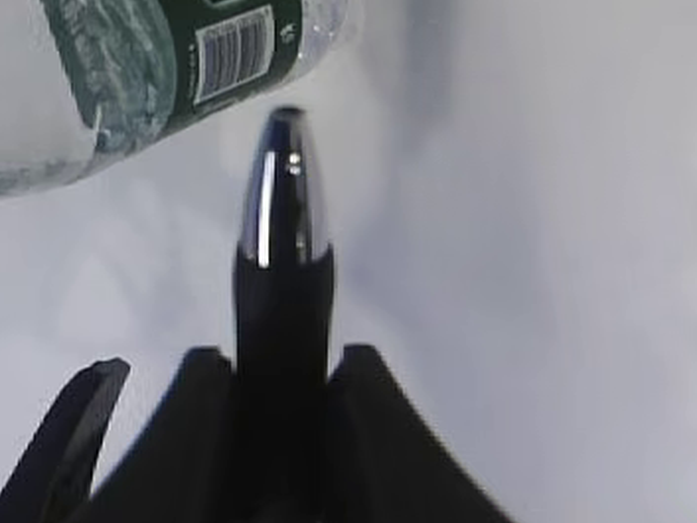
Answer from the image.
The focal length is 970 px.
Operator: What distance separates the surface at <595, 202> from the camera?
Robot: approx. 27.9 cm
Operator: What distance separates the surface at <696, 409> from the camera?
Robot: approx. 29.0 cm
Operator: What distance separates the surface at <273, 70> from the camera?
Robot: approx. 27.3 cm
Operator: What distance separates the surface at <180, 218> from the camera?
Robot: approx. 39.0 cm
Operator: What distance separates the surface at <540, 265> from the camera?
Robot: approx. 29.9 cm
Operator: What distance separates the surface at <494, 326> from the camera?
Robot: approx. 31.9 cm
